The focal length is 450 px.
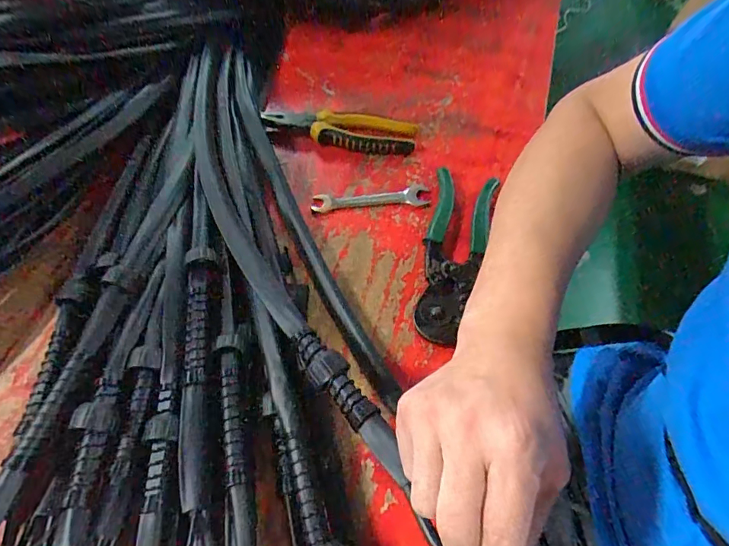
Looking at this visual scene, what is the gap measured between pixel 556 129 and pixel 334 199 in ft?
0.793

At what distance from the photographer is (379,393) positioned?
39.1 centimetres

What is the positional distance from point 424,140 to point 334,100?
0.160 metres

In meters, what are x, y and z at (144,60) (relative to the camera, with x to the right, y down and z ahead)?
(-0.307, -0.296, 0.621)

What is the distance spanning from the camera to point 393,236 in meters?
0.490

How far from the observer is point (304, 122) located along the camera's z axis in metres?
0.573

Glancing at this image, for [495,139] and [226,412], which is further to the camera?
[495,139]

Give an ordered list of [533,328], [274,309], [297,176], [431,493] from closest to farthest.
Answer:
[431,493] < [533,328] < [274,309] < [297,176]

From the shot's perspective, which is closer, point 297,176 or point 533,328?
point 533,328

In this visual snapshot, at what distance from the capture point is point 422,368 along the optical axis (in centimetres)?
40.6

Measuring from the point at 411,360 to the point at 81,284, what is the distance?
0.316 meters

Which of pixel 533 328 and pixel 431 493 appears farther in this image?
pixel 533 328

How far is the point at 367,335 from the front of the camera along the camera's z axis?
0.420 meters

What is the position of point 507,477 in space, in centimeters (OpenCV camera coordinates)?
(6.9, 9.9, 21.6)

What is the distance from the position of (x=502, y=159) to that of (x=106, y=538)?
53.5 cm

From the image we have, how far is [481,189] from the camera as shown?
20.63 inches

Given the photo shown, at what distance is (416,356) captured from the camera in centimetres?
41.2

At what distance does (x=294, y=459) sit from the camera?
32.3 cm

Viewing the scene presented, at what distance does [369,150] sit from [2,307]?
416 mm

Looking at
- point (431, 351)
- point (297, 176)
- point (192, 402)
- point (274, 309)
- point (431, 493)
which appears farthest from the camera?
point (297, 176)

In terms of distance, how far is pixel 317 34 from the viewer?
57.7 centimetres

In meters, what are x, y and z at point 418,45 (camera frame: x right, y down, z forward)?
(0.095, -0.403, 0.788)

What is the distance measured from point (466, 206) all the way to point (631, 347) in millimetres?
234
